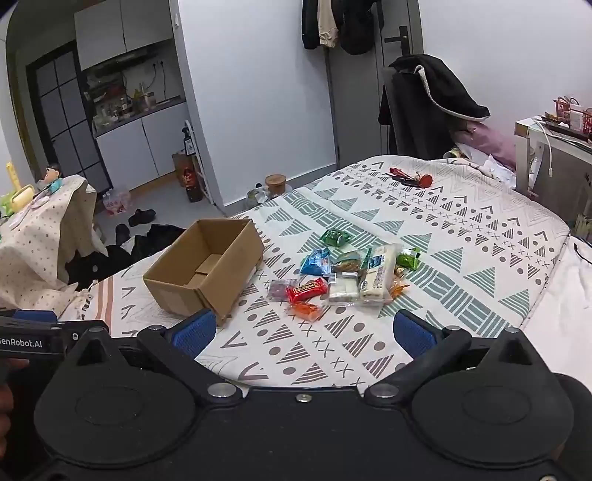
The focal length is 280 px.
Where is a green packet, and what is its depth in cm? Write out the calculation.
Location: (333, 238)
Edges: (323, 234), (347, 242)
Size in the image = sqrt((347 - 323)**2 + (242 - 234)**2) = 25 px
True size ~ 5.5 cm
Depth = focal length * true size / size in the image = 280 * 5.5 / 25 = 61.6 cm
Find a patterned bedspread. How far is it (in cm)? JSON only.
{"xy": [490, 246], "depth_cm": 49.2}
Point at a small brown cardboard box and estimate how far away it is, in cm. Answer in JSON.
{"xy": [192, 274], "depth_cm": 58.4}
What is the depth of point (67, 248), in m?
0.882
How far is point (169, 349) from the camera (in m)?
0.072
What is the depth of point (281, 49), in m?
1.413
